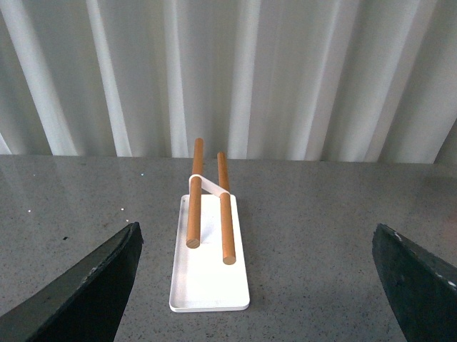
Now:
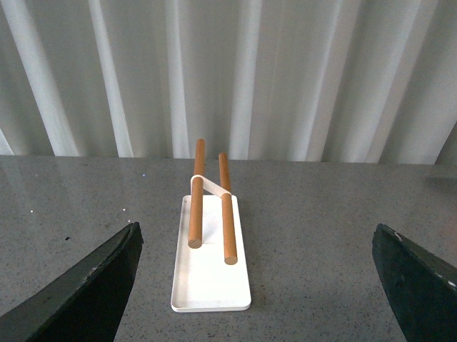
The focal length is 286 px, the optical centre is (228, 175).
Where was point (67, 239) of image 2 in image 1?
[65, 238]
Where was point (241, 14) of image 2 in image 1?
[240, 13]
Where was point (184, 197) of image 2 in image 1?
[183, 197]
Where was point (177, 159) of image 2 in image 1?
[175, 159]
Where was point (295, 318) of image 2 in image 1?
[293, 318]
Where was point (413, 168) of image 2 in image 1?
[412, 167]
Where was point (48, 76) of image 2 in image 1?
[46, 75]
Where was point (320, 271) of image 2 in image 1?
[319, 270]
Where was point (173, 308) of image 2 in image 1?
[172, 308]
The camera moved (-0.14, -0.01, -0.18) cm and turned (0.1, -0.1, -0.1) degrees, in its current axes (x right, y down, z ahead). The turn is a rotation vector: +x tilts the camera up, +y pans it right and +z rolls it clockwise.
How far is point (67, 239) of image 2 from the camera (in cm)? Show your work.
In image 1: (65, 238)
Lens distortion: small
Corrected for the turn = (65, 238) rotated by (-0.1, 0.1, 0.1) degrees = (65, 238)
Shift in x = 65 − 67 = -2 px, too small to triangulate
Depth by eye ≈ 47.7 cm
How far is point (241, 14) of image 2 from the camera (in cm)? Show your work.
In image 1: (240, 13)
Lens distortion: small
Corrected for the turn = (240, 13) rotated by (-0.1, 0.1, 0.1) degrees = (241, 14)
Shift in x = 241 − 241 = 0 px, too small to triangulate
Depth by eye ≈ 56.2 cm
